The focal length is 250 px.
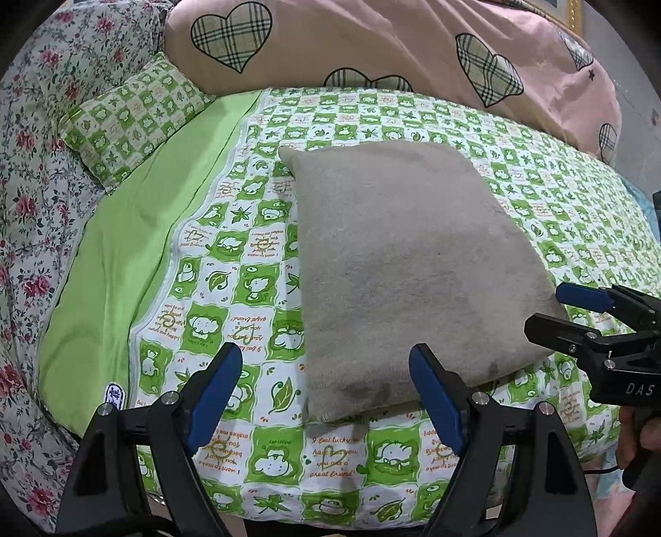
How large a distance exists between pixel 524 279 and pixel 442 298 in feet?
0.32

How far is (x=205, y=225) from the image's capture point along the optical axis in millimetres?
267

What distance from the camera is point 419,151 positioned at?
272mm

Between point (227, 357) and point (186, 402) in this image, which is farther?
point (227, 357)

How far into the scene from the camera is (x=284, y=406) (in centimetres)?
15.9

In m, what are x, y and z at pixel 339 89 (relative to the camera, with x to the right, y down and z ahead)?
(0.030, -0.416, 0.452)

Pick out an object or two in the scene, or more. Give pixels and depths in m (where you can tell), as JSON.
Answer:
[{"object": "pink duvet", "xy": [393, 46]}, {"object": "floral quilt", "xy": [33, 198]}, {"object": "folded cloth", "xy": [413, 269], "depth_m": 0.169}]

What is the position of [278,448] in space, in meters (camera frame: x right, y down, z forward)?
(-0.032, 0.114, 0.140)

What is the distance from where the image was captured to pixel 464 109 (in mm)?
432

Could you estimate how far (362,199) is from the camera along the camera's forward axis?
0.647 ft

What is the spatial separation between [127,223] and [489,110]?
797 millimetres

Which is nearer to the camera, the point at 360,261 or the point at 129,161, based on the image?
the point at 360,261

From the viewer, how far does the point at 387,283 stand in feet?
0.54

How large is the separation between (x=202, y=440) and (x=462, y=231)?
219 millimetres

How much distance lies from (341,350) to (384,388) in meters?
0.04

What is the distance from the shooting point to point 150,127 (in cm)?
37.0

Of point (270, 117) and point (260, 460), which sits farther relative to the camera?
point (270, 117)

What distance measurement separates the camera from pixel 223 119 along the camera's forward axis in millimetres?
429
